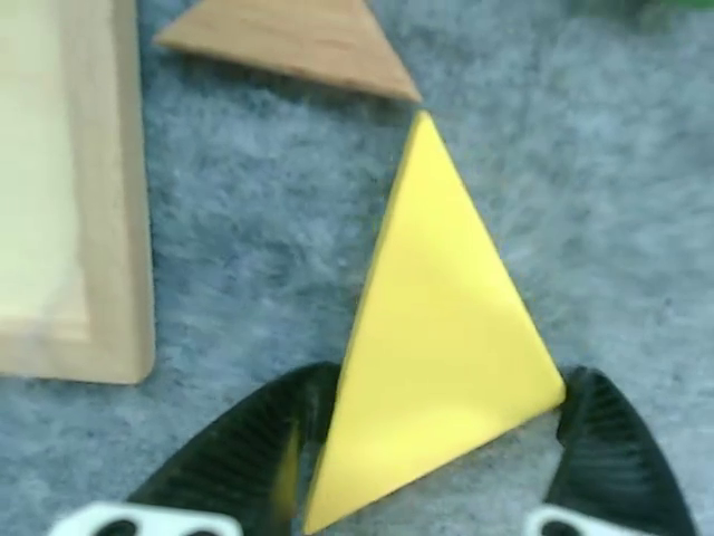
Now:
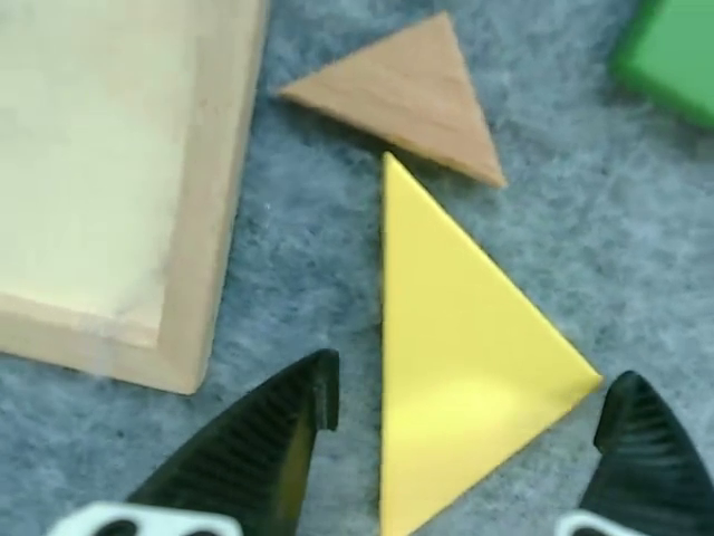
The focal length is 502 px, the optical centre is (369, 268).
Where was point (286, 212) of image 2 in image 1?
[198, 175]
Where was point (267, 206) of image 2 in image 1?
[175, 172]
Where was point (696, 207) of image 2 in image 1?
[650, 86]
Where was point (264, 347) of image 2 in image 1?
[212, 323]
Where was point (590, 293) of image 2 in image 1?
[547, 206]
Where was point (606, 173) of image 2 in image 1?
[538, 69]
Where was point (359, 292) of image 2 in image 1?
[296, 248]
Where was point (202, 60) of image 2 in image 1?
[63, 23]
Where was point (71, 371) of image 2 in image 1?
[26, 378]
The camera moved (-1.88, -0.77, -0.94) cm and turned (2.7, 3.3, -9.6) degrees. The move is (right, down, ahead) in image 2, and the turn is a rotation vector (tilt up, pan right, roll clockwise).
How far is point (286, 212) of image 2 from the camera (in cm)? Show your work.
In image 1: (198, 175)
Lens distortion: small
Without the rotation = (198, 175) rotated by (-2.7, -3.3, 9.6) degrees = (183, 168)
Disparity in x = 183 - 286 = -103 px
Pixels from centre = 183 - 369 = -186 px
Depth = (focal length * move right - pixels from centre * move ahead) / disparity = (502 * (-1.88) - (-186) * (-0.94)) / (-103) = (-943.76 - 174.84) / (-103) = -1118.6 / (-103) = 10.9 cm
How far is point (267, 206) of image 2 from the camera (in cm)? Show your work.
In image 1: (175, 172)
Lens distortion: small
Without the rotation = (175, 172) rotated by (-2.7, -3.3, 9.6) degrees = (160, 161)
Disparity in x = 160 - 267 = -107 px
Pixels from centre = 160 - 369 = -209 px
Depth = (focal length * move right - pixels from centre * move ahead) / disparity = (502 * (-1.88) - (-209) * (-0.94)) / (-107) = (-943.76 - 196.46) / (-107) = -1140.22 / (-107) = 10.7 cm
